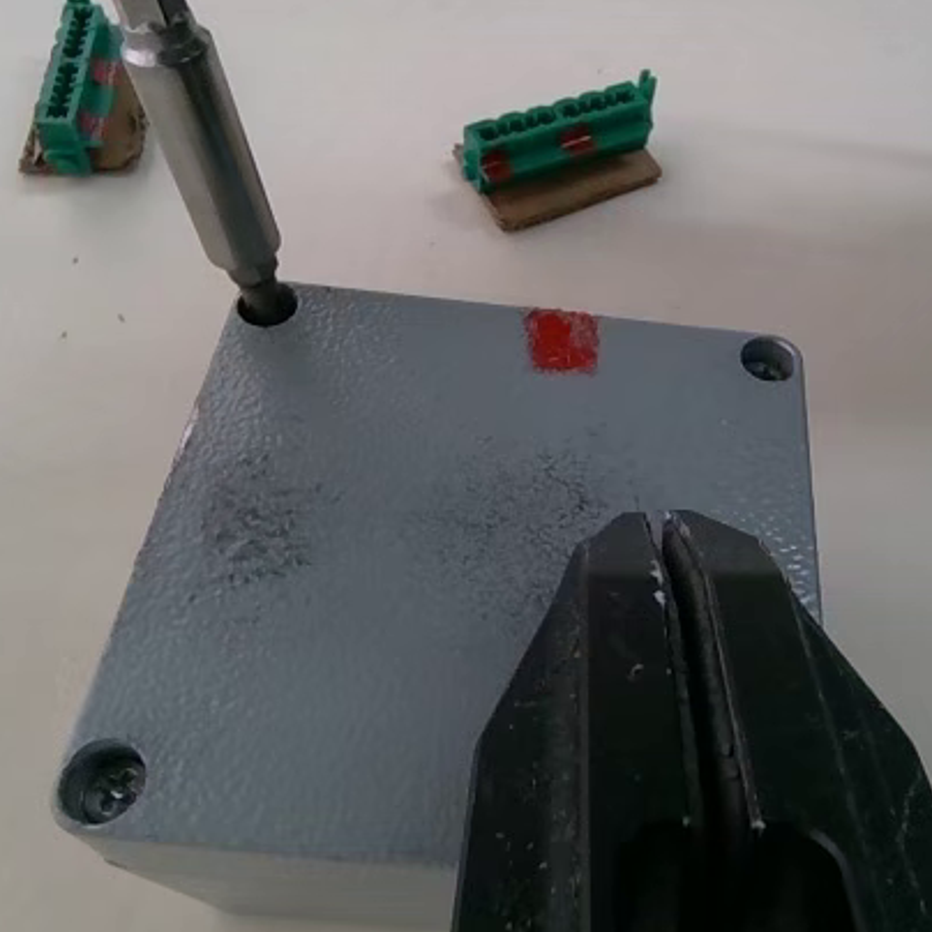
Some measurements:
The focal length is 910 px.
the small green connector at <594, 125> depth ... 0.185 meters.
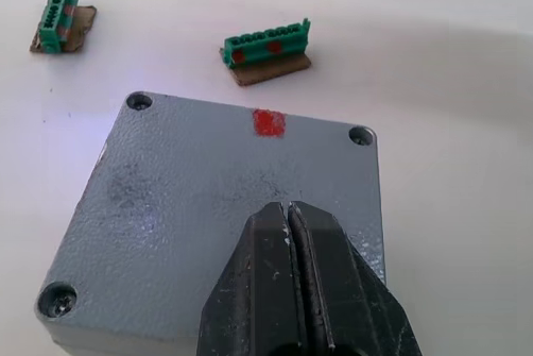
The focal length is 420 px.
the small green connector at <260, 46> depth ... 0.189 meters.
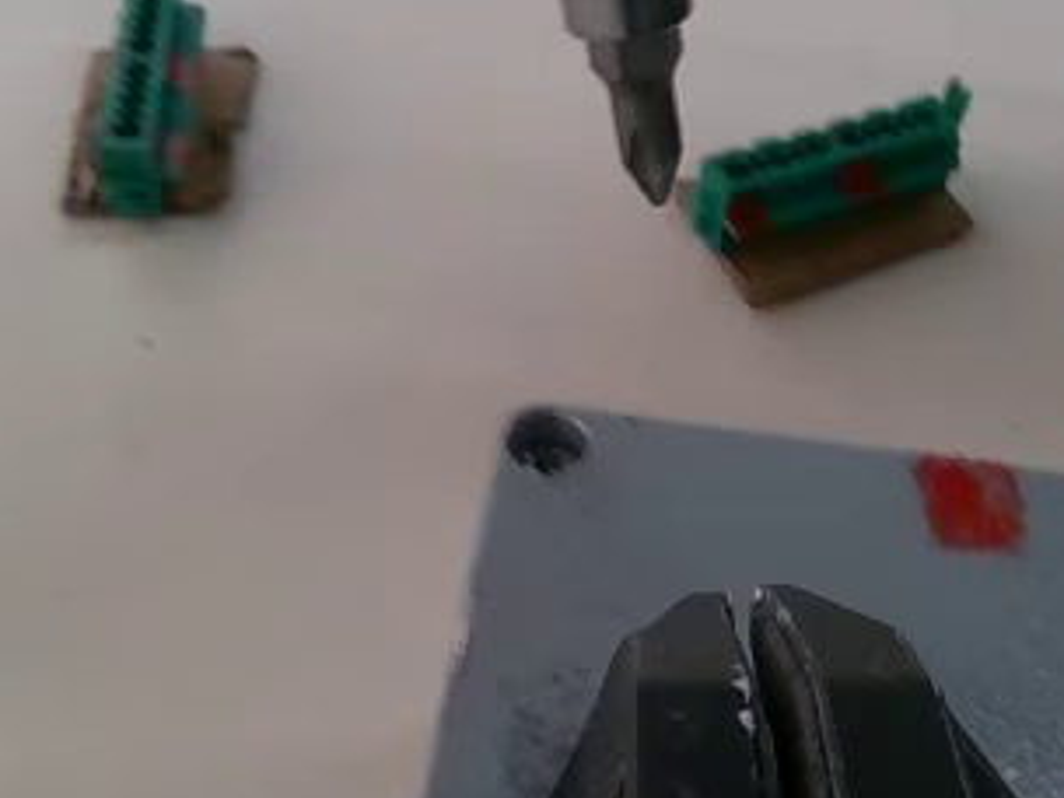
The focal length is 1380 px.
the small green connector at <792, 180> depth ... 0.189 meters.
